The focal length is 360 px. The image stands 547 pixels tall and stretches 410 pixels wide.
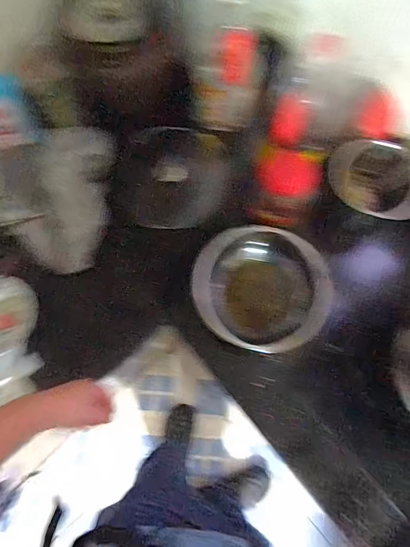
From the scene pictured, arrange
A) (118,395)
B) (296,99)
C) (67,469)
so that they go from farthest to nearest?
(118,395), (67,469), (296,99)

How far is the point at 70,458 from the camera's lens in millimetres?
1233

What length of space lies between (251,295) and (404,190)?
1.106 feet

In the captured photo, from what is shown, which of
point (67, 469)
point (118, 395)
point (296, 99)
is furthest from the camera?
point (118, 395)

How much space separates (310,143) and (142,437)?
1137 millimetres

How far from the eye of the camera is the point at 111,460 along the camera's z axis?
49.95 inches

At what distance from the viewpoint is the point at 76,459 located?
4.077ft

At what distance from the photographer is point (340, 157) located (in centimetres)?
65.1

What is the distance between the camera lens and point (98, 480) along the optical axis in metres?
1.235

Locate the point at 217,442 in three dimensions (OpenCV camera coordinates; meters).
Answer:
(0.046, 0.607, 1.273)

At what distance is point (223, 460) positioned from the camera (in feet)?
4.086

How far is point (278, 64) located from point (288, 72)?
2.6cm

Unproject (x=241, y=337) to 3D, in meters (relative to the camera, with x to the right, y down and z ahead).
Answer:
(0.065, 0.115, 0.642)

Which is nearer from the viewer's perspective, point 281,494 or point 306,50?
point 306,50

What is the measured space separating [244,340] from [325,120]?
0.423 metres

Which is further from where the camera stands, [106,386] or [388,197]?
[106,386]

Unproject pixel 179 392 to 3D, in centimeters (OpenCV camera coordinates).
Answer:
(-9.5, 44.6, 133.0)

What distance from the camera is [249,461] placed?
1.242m

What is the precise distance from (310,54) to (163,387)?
3.723 feet

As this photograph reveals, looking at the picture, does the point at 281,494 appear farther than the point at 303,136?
Yes

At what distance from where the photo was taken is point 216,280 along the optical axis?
640 millimetres

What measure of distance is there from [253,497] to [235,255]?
95.6cm

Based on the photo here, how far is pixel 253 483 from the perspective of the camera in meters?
1.208
